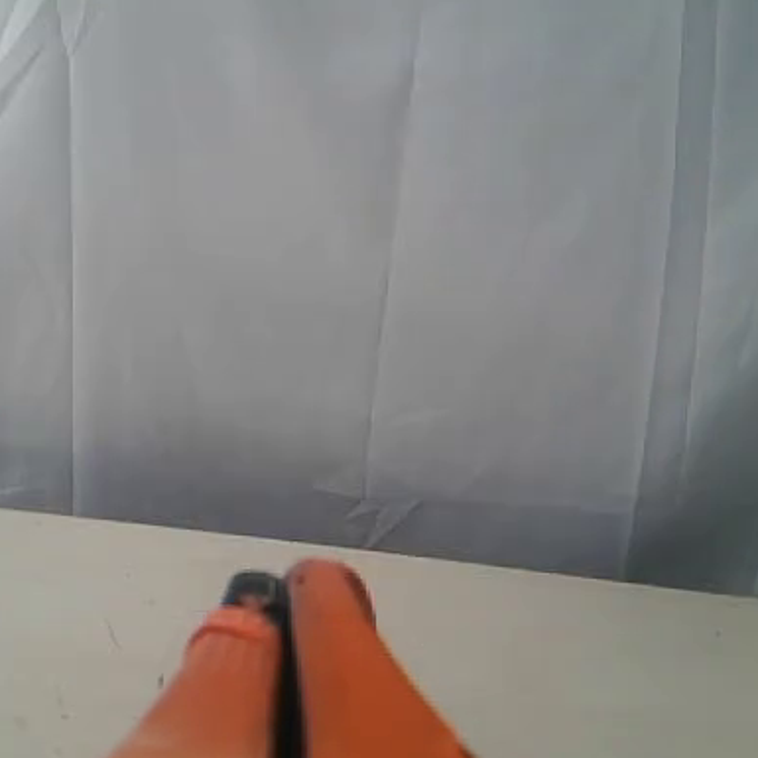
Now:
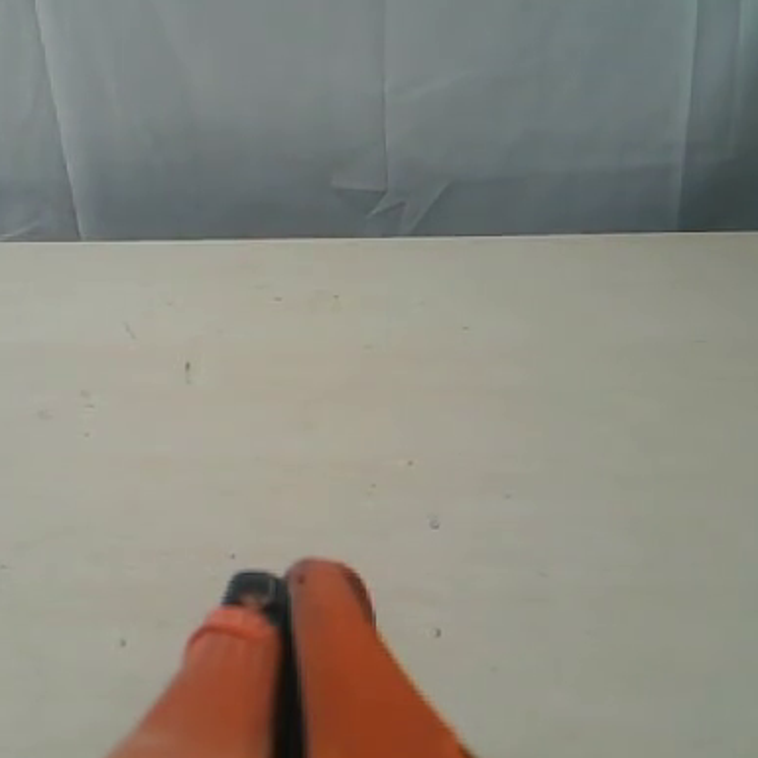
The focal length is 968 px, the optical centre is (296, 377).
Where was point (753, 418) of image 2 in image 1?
out of view
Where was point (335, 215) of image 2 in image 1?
[314, 514]
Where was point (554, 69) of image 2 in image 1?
[522, 420]
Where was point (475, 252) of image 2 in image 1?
[438, 582]
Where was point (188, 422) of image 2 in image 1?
hidden
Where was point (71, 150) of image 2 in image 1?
[81, 427]
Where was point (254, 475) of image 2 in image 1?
out of view
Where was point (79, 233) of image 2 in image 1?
[74, 498]
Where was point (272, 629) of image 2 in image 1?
on the gripper
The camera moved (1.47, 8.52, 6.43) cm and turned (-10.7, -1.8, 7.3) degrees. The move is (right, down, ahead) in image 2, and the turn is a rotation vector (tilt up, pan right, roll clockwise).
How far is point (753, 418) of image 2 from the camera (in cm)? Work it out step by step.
Same point in image 1: out of view, so can't triangulate
Depth by eye ≈ 47.9 cm
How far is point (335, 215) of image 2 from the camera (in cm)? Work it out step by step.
Same point in image 1: (314, 514)
Lens distortion: small
Corrected for the turn = (314, 514) rotated by (10.7, 1.8, -7.3) degrees = (350, 328)
Disparity in y = 328 - 215 = 113 px
Pixels from centre = 328 - 377 = -49 px
Depth = (focal length · move down - pixels from centre · move ahead) / disparity = (968 · 8.52 - (-49) · 6.43) / 113 = (8247.36 - (-315.07)) / 113 = 8562.43 / 113 = 75.8 cm
